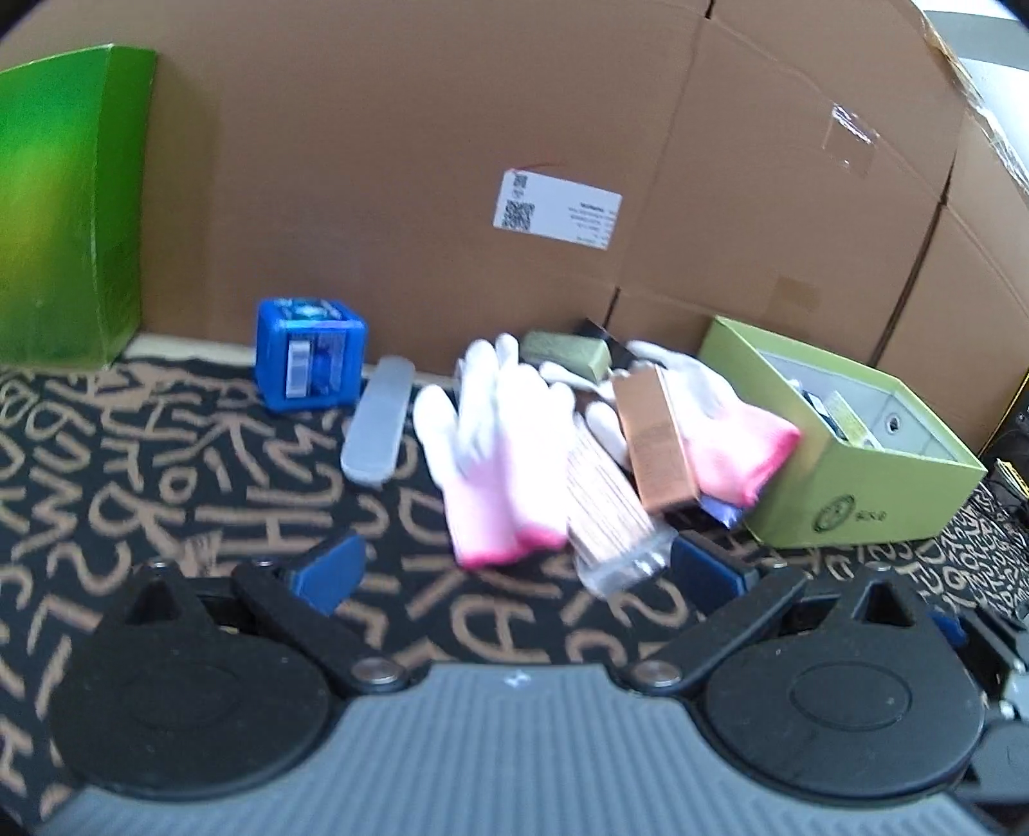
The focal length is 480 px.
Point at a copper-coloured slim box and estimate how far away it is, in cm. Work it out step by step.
Location: (660, 438)
Opposite edges: (627, 443), (679, 431)
Size in the image = √((679 - 627)² + (443 - 431)²) = 53 px
Real size ≈ 3.1 cm
Depth = focal length × real size / size in the image = 480 × 3.1 / 53 = 28.1 cm
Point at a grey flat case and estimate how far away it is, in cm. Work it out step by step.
Location: (380, 418)
Opposite edges: (353, 415), (404, 426)
Size in the image = √((404 - 353)² + (426 - 415)²) = 52 px
Real size ≈ 3.0 cm
Depth = focal length × real size / size in the image = 480 × 3.0 / 52 = 27.7 cm
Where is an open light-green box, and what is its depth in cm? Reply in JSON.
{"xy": [856, 463], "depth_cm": 23.2}
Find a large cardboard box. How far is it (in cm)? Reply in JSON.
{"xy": [515, 129], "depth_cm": 25.8}
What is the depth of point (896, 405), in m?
0.41
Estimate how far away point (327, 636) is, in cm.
6.8
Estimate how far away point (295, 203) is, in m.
0.26
